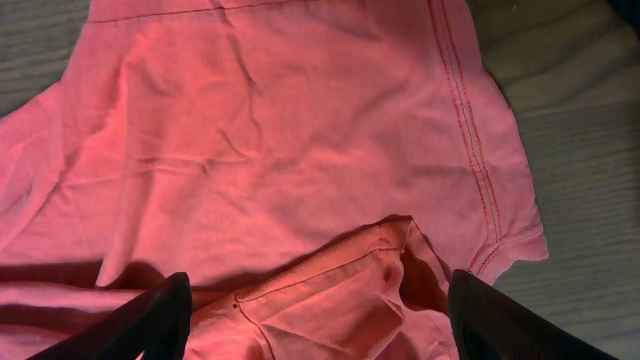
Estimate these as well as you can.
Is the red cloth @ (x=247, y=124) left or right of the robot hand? The red cloth? left.
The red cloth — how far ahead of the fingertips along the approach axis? Something like 0.131 meters.
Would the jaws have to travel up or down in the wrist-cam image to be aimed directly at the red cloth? Camera frame says up.
